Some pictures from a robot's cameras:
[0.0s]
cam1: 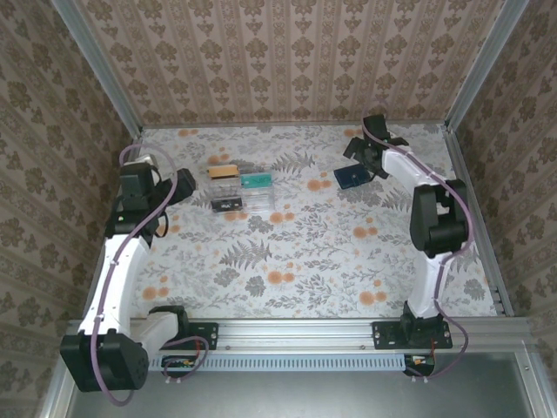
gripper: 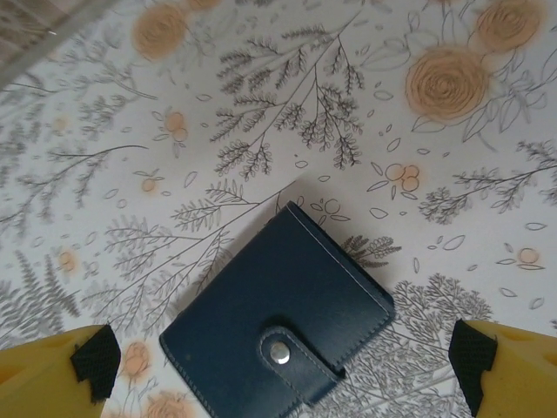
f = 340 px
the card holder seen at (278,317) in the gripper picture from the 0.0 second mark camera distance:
0.16 metres.
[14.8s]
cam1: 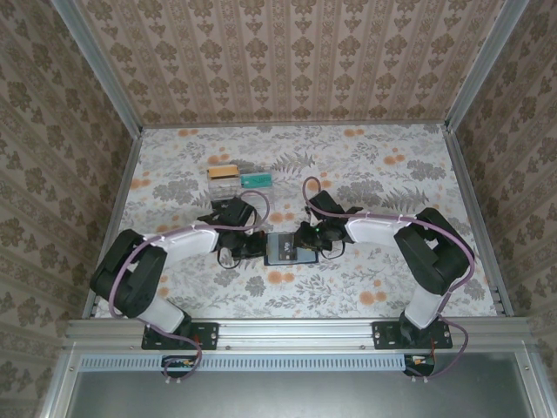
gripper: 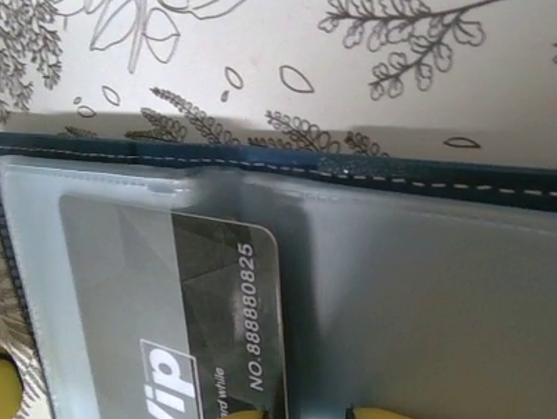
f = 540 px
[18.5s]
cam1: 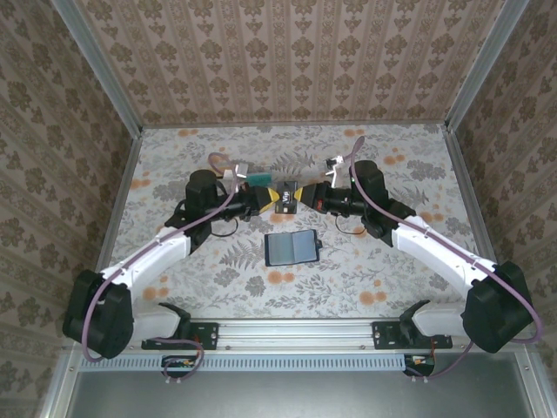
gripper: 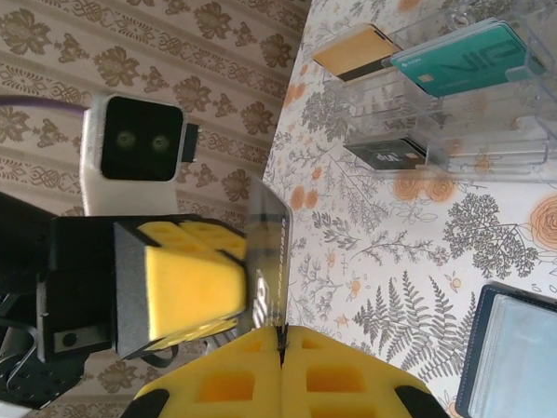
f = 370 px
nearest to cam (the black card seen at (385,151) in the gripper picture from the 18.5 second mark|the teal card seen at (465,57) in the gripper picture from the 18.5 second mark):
The teal card.
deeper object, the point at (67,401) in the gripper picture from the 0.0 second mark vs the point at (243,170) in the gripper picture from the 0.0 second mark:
The point at (243,170) in the gripper picture from the 0.0 second mark.
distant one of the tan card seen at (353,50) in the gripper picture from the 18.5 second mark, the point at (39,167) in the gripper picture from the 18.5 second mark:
The point at (39,167) in the gripper picture from the 18.5 second mark.
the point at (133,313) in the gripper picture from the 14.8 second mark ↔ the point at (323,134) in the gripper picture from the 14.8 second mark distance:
0.05 metres.
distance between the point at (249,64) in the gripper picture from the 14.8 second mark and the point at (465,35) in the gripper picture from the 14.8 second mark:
0.04 metres.
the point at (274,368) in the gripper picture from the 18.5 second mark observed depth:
0.07 metres.
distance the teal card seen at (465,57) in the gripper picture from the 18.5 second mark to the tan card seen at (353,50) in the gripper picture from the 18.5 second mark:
0.10 metres.
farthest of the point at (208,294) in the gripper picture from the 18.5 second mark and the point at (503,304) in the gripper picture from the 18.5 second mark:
The point at (503,304) in the gripper picture from the 18.5 second mark.
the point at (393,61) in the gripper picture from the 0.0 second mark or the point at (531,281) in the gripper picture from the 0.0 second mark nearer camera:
The point at (531,281) in the gripper picture from the 0.0 second mark.
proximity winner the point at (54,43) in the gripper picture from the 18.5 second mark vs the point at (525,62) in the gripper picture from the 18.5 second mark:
The point at (525,62) in the gripper picture from the 18.5 second mark.
